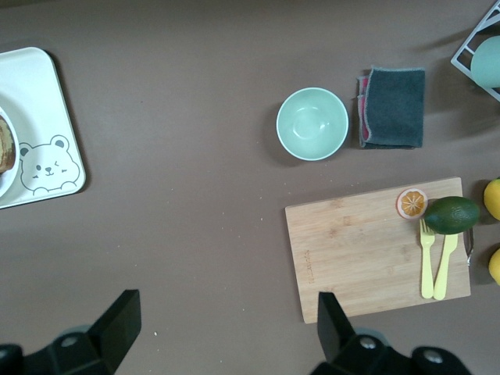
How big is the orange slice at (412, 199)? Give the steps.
Real size ≈ 5.5 cm
Edge pixels: (412, 188), (412, 218)
Size in the image = 218 − 188 = 30 px
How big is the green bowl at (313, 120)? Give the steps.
Real size ≈ 12.0 cm
Edge pixels: (312, 87), (312, 160)
Size in the image = 160 − 87 = 73 px
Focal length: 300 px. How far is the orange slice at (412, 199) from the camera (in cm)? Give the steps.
Depth = focal length × real size ÷ size in the image = 300 × 5.5 ÷ 30 = 55.0 cm
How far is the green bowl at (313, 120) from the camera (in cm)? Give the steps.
Depth = focal length × real size ÷ size in the image = 300 × 12.0 ÷ 73 = 49.3 cm
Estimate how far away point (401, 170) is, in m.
0.562
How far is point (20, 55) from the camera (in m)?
0.540
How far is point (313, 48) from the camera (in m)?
0.536
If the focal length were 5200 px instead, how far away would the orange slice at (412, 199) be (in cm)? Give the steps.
Depth = focal length × real size ÷ size in the image = 5200 × 5.5 ÷ 30 = 953.3 cm
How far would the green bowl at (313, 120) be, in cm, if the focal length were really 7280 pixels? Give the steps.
Depth = focal length × real size ÷ size in the image = 7280 × 12.0 ÷ 73 = 1196.7 cm
